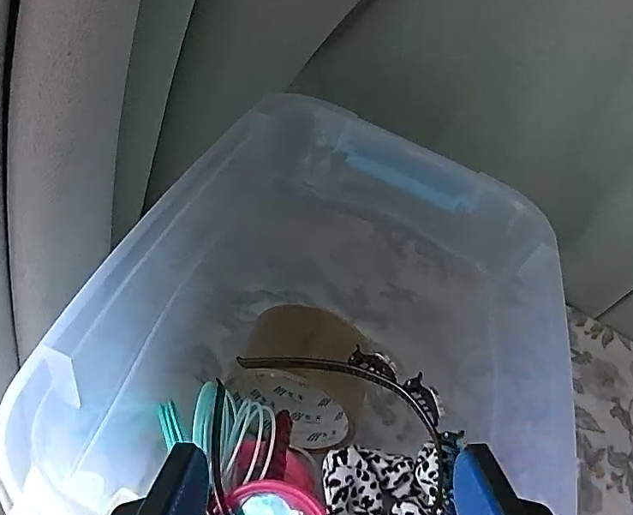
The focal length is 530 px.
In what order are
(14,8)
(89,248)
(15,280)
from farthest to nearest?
(89,248), (15,280), (14,8)

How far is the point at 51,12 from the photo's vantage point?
0.495 feet

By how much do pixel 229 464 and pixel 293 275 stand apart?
22.7 centimetres

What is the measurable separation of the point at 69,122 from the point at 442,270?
415 mm

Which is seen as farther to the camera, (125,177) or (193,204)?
(125,177)

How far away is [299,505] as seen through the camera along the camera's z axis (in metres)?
0.233

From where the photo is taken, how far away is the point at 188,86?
40.3 centimetres

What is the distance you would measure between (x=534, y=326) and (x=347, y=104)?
26.8cm

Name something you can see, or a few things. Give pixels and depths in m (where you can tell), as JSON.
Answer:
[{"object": "leopard-print scrunchie", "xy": [382, 494], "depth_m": 0.236}, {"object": "thin black headband", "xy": [421, 409], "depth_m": 0.249}, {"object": "pink round mirror", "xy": [275, 507]}, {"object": "clear plastic bin", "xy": [536, 332]}, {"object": "brown tape roll", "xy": [301, 344], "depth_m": 0.309}]

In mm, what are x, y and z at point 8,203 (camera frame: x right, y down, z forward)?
(-130, -26, 196)

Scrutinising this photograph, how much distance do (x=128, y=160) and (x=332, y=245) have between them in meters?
0.218

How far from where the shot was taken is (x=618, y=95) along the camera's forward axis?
37.0 centimetres

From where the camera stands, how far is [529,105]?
397 millimetres

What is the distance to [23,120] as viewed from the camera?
6.79 inches

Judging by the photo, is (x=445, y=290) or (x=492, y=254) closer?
(x=492, y=254)

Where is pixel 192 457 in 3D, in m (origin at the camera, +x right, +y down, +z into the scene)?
(-0.028, 0.043, 0.107)

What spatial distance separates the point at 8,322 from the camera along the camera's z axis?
0.777 feet

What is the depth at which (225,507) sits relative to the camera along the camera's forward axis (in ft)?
0.779
